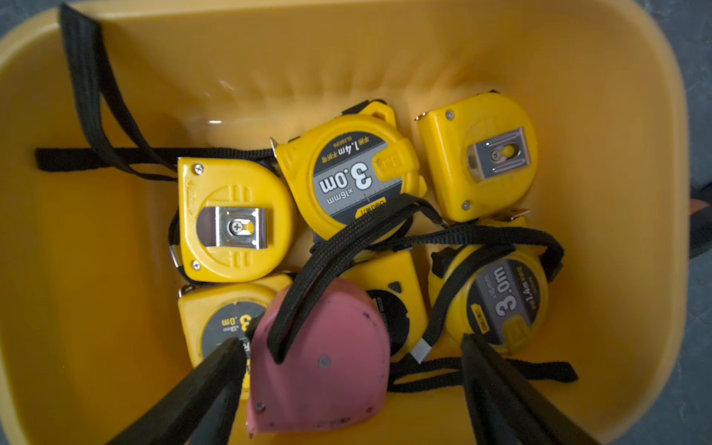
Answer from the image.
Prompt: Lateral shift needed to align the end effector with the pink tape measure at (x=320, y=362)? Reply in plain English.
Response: It's 1.3cm to the left.

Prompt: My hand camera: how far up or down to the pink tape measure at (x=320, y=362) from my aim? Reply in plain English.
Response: 1.0cm down in the tool frame.

